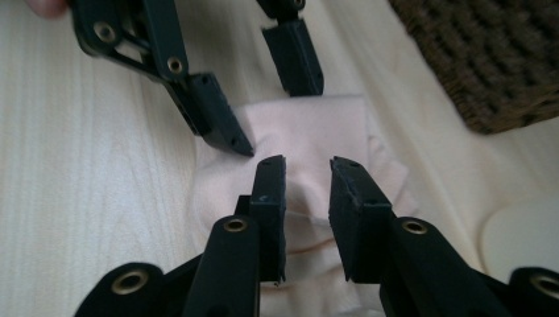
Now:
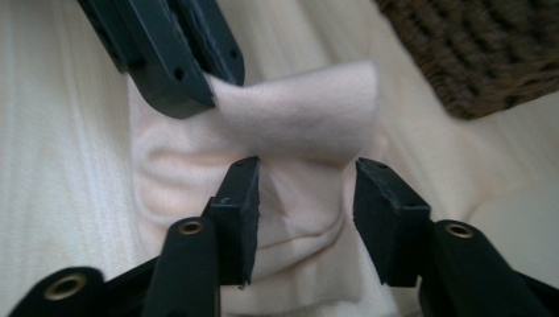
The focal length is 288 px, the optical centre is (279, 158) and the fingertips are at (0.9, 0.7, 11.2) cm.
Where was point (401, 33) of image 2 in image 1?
[426, 53]
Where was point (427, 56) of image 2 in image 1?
[451, 75]
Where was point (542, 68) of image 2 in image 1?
[556, 90]
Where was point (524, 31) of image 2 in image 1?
[540, 57]
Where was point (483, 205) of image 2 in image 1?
[497, 212]
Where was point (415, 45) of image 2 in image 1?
[440, 65]
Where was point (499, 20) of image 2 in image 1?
[518, 47]
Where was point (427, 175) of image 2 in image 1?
[446, 183]
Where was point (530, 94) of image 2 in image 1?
[546, 114]
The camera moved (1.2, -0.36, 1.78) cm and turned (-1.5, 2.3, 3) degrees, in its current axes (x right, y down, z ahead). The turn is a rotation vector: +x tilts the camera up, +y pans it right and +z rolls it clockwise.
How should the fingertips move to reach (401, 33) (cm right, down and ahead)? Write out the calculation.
Same point in image 1: (426, 53)
Lens distortion: small
Corrected for the turn = (426, 53) rotated by (1.5, -2.3, -3) degrees = (407, 39)
Shift in x = 407 - 401 = 6 px, too small to triangulate
Depth by eye: about 16.7 cm
Right of the camera = (x - centre x) * depth / focal length = (401 - 279) * 16.7 / 288 = 7.1 cm
Down from the camera = (y - centre y) * depth / focal length = (33 - 158) * 16.7 / 288 = -7.2 cm
From the fingertips = (right, down, depth) - fingertips = (7.1, -7.2, 16.7) - (0.9, 0.7, 11.2) = (6.2, -7.9, 5.5) cm
Between the fingers? no
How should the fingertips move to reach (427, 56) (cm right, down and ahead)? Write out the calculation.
Same point in image 1: (451, 75)
Lens distortion: small
Corrected for the turn = (451, 75) rotated by (1.5, -2.3, -3) degrees = (432, 60)
Shift in x = 432 - 427 = 5 px, too small to triangulate
Depth by eye: about 15.4 cm
Right of the camera = (x - centre x) * depth / focal length = (427 - 279) * 15.4 / 288 = 7.9 cm
Down from the camera = (y - centre y) * depth / focal length = (56 - 158) * 15.4 / 288 = -5.5 cm
From the fingertips = (right, down, depth) - fingertips = (7.9, -5.5, 15.4) - (0.9, 0.7, 11.2) = (7.0, -6.2, 4.2) cm
Between the fingers? no
